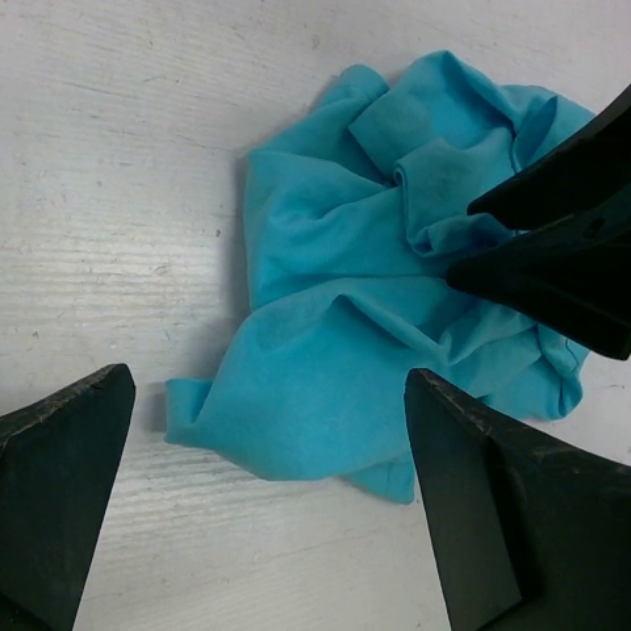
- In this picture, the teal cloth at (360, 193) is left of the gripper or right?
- Right.
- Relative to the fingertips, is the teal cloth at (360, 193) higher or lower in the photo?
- Higher.
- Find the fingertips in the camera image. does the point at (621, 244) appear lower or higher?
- Higher.
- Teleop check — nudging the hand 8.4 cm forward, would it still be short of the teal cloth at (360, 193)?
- Yep.
